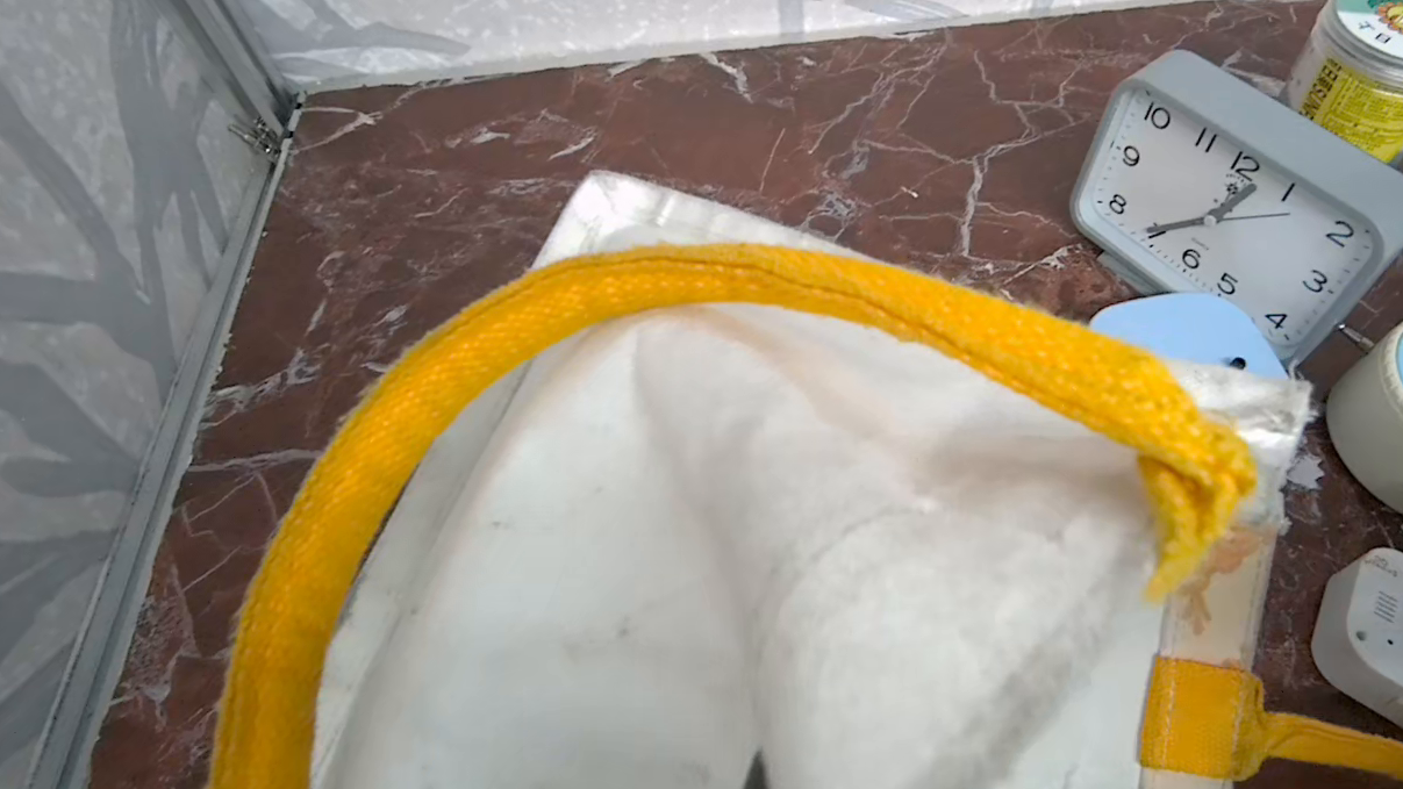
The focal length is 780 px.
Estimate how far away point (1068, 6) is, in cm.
63.7
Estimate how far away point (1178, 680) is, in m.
0.284
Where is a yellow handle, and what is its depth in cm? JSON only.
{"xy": [1211, 731], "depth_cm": 28.1}
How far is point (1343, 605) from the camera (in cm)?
32.2
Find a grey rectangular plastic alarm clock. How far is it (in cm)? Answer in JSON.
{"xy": [1228, 203], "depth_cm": 39.7}
